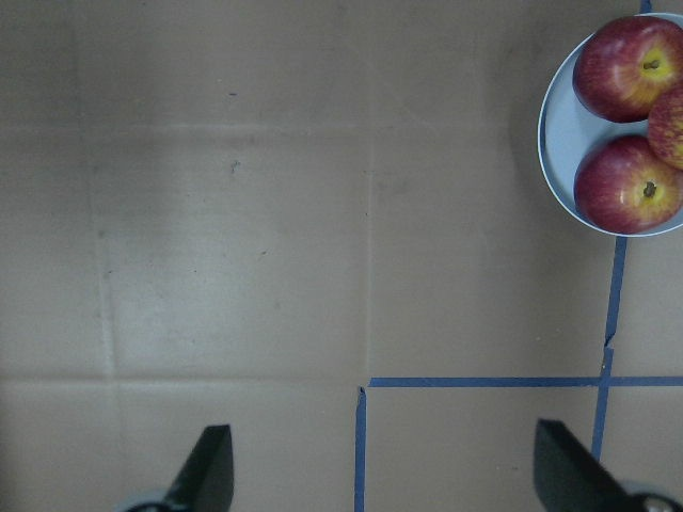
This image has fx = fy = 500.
Operator: Where along the depth axis is the point at (239, 173), counting from the camera, in cm?
Robot: 44.4 centimeters
Operator: How far away does the point at (404, 136) sit from the point where this was shot, in cm?
Robot: 43.8 centimeters
Operator: Guess how far the point at (623, 358) is from the lens. I need it in cm.
Robot: 48.1 centimeters
Operator: Distance, the point at (565, 86) to the point at (149, 326), in cm?
Robot: 43.1 centimeters
Operator: Tell me how far it is between the point at (404, 136) and the point at (239, 173). I need it in cm.
Robot: 15.1 centimeters
